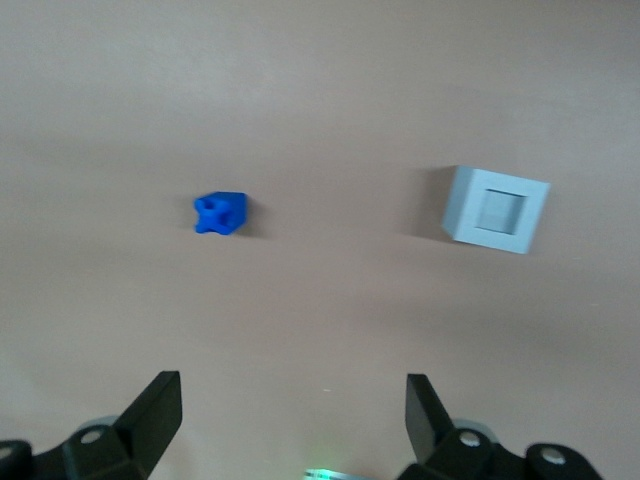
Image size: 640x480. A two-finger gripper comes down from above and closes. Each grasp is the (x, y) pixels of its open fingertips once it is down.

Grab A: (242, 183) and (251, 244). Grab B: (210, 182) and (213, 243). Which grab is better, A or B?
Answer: B

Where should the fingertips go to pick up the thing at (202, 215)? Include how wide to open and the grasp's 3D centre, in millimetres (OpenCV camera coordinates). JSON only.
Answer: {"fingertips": [[214, 187], [220, 239]], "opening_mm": 71, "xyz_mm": [-142, -36, 514]}

